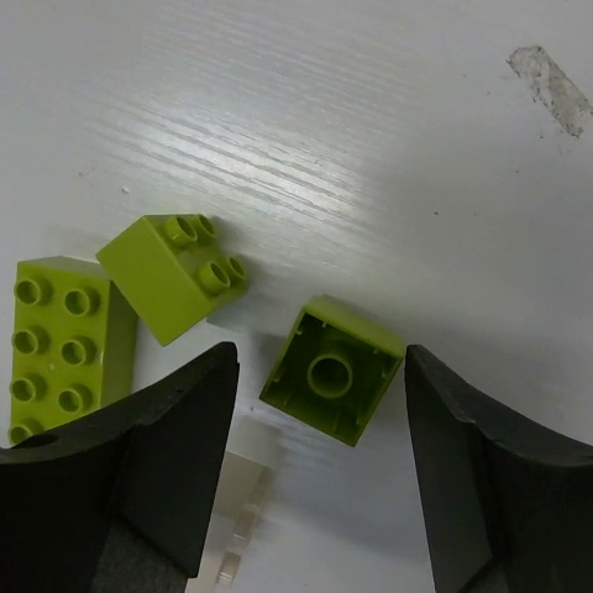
After rotating the picture a whole turn, is the small lime-green brick at pixel x=73, y=339 on the left or right of the green brick at pixel x=336, y=365?
Left

Suppose the photo fades out column by column, beginning on the left. Is the small lime-green brick at pixel x=73, y=339 gone before the middle of the picture?
Yes

